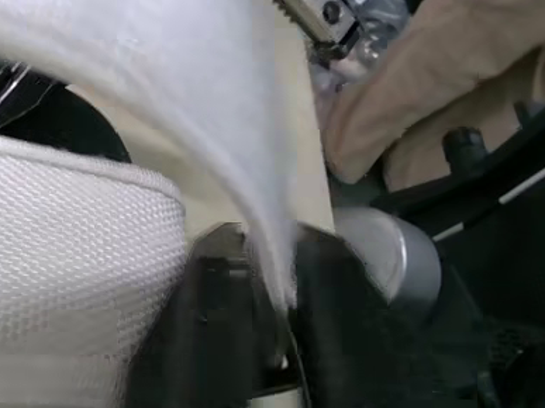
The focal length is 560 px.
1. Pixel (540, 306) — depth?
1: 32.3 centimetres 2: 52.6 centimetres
1
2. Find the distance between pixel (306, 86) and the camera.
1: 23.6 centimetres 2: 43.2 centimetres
1
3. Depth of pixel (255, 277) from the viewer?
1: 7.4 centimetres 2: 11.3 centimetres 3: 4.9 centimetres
1
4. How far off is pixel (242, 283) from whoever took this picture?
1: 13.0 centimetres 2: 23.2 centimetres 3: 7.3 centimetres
3
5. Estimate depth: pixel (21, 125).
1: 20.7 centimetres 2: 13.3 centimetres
2
